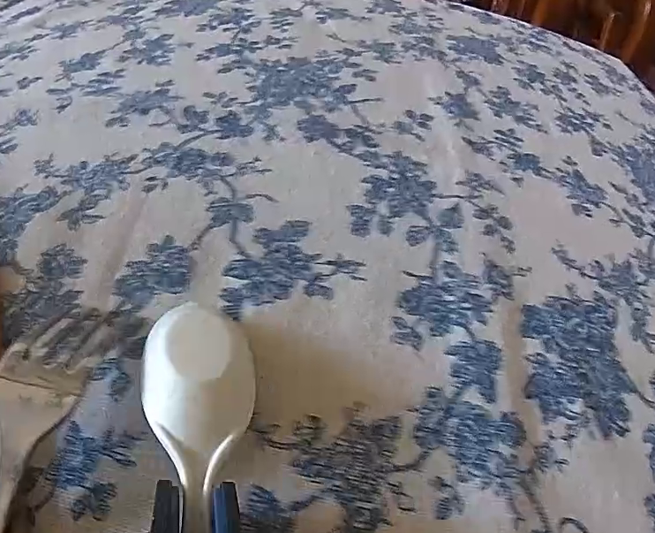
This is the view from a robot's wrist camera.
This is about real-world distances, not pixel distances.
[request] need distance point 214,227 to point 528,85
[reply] They're about 287 mm apart.
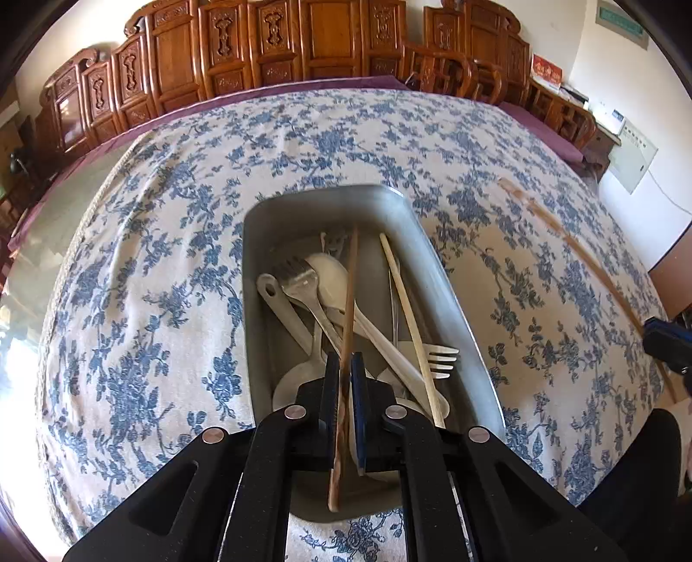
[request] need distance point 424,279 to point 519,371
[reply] They're about 114 mm apart.
